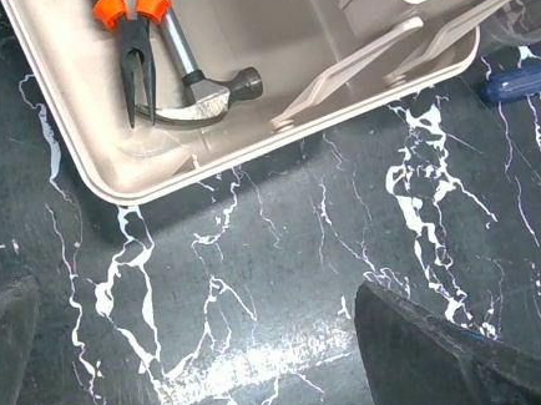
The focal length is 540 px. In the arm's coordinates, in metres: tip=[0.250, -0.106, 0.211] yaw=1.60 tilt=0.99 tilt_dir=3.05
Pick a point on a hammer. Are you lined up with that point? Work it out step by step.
Hammer: pixel (210, 94)
Going straight down, the gripper lands at: (140, 284)
Offset right in the image: about 0.039 m
Offset up in the image: about 0.119 m
Image right, in the arm's axes = (cos(yaw), sin(yaw)) = (cos(1.60), sin(1.60)) = (-0.029, 1.000)
Image up, in the arm's axes = (-sin(yaw), cos(yaw)) = (-1.000, -0.029)
Move = offset right * image right + offset up * image up = 0.039 * (-0.029, 1.000) + 0.119 * (-1.000, -0.029) = (-0.120, 0.036) m
Target = tip + move = (0.250, -0.106) + (-0.120, 0.036) = (0.130, -0.070) m
Length of the move = sqrt((-0.120)^2 + 0.036^2) = 0.125 m
Lined up (within 0.02 m)? 0.125 >= 0.02, so no
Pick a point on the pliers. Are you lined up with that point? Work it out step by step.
Pliers: pixel (151, 0)
Going straight down, the gripper lands at: (140, 284)
Offset right in the image: about 0.001 m
Offset up in the image: about 0.169 m
Image right, in the arm's axes = (cos(yaw), sin(yaw)) = (cos(1.60), sin(1.60)) = (-0.029, 1.000)
Image up, in the arm's axes = (-sin(yaw), cos(yaw)) = (-1.000, -0.029)
Move = offset right * image right + offset up * image up = 0.001 * (-0.029, 1.000) + 0.169 * (-1.000, -0.029) = (-0.169, -0.004) m
Target = tip + move = (0.250, -0.106) + (-0.169, -0.004) = (0.081, -0.110) m
Length of the move = sqrt((-0.169)^2 + (-0.004)^2) = 0.169 m
Lined up (within 0.02 m)? 0.169 >= 0.02, so no
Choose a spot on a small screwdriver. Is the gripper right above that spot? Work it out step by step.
Small screwdriver: pixel (525, 81)
Going straight down, the gripper lands at: (140, 284)
Offset right in the image: about 0.272 m
Offset up in the image: about 0.145 m
Image right, in the arm's axes = (cos(yaw), sin(yaw)) = (cos(1.60), sin(1.60)) = (-0.029, 1.000)
Image up, in the arm's axes = (-sin(yaw), cos(yaw)) = (-1.000, -0.029)
Move = offset right * image right + offset up * image up = 0.272 * (-0.029, 1.000) + 0.145 * (-1.000, -0.029) = (-0.153, 0.268) m
Target = tip + move = (0.250, -0.106) + (-0.153, 0.268) = (0.097, 0.162) m
Length of the move = sqrt((-0.153)^2 + 0.268^2) = 0.309 m
Lined up (within 0.02 m)? 0.309 >= 0.02, so no
